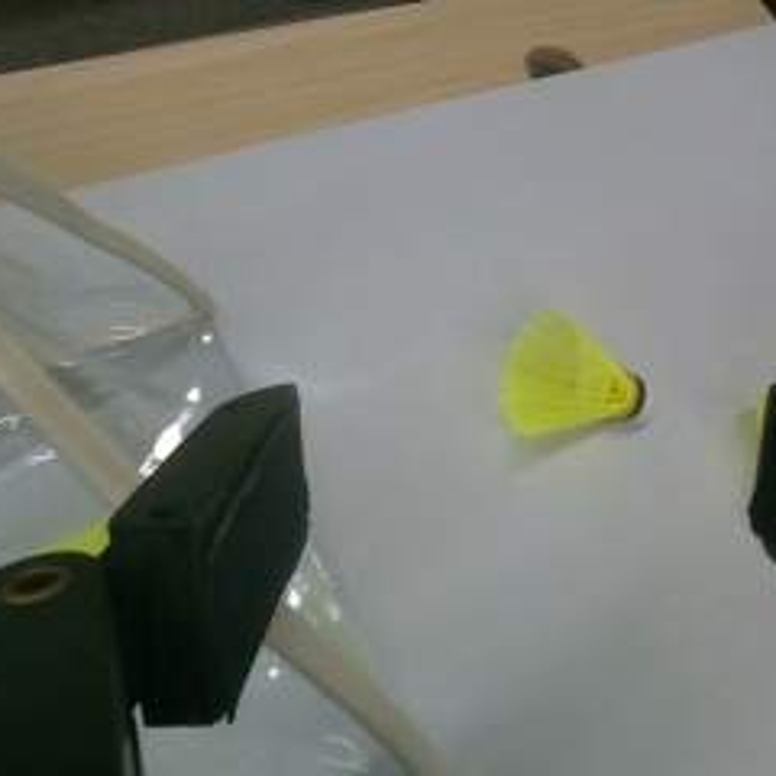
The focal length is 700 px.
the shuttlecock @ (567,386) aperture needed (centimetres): 6.1
